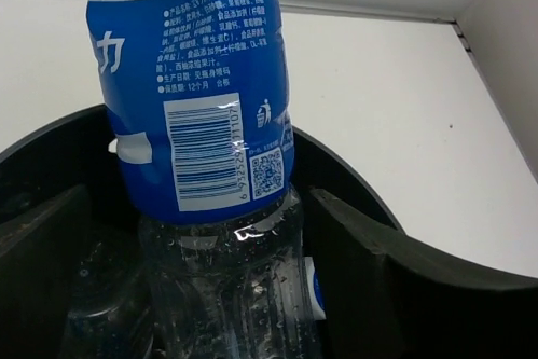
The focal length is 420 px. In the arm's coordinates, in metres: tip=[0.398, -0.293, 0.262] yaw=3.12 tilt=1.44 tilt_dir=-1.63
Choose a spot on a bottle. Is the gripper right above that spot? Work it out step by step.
Bottle: at (189, 102)
Where the gripper would land: (195, 198)
Offset right in the image ≈ -0.013 m
Offset up in the image ≈ 0.008 m
Image right, in the arm's axes = (cos(yaw), sin(yaw)) = (cos(3.12), sin(3.12)) = (-1.000, 0.022)
Image up, in the arm's axes = (-sin(yaw), cos(yaw)) = (-0.022, -1.000)
Move = offset right * image right + offset up * image up = -0.013 * (-1.000, 0.022) + 0.008 * (-0.022, -1.000) = (0.013, -0.008) m
Target = tip + move = (0.398, -0.293) + (0.013, -0.008) = (0.411, -0.301) m
Length of the move = sqrt(0.013^2 + (-0.008)^2) = 0.015 m
Lined up (within 0.02 m)? 0.015 < 0.02, so yes
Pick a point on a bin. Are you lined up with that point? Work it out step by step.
Bin: at (26, 146)
Where the gripper would land: (195, 198)
Offset right in the image ≈ -0.061 m
Offset up in the image ≈ 0.019 m
Image right, in the arm's axes = (cos(yaw), sin(yaw)) = (cos(3.12), sin(3.12)) = (-1.000, 0.022)
Image up, in the arm's axes = (-sin(yaw), cos(yaw)) = (-0.022, -1.000)
Move = offset right * image right + offset up * image up = -0.061 * (-1.000, 0.022) + 0.019 * (-0.022, -1.000) = (0.061, -0.020) m
Target = tip + move = (0.398, -0.293) + (0.061, -0.020) = (0.459, -0.313) m
Length of the move = sqrt(0.061^2 + (-0.020)^2) = 0.064 m
Lined up (within 0.02 m)? 0.064 >= 0.02, so no
